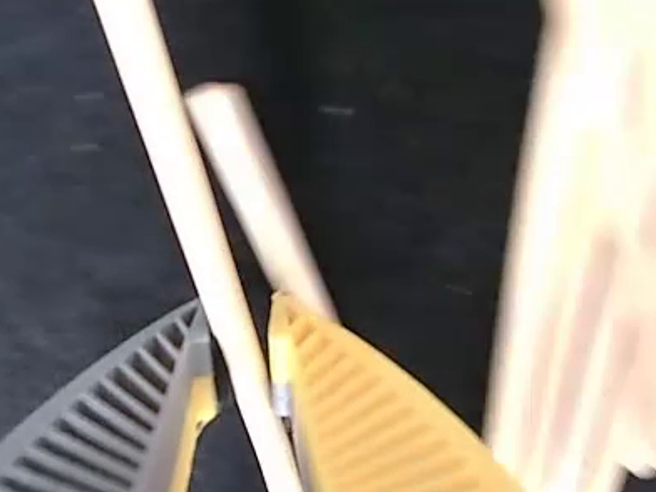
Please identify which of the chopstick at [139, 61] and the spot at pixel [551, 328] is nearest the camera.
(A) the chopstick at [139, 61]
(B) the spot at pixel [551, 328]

(A) the chopstick at [139, 61]

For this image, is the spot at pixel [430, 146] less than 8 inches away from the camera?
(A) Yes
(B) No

(A) Yes

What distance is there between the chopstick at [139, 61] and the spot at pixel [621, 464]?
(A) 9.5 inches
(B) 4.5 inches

(B) 4.5 inches

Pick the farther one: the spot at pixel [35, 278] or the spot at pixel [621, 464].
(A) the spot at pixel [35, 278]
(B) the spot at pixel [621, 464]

(B) the spot at pixel [621, 464]

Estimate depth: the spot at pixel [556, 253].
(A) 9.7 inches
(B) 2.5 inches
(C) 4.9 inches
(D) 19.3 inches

(C) 4.9 inches

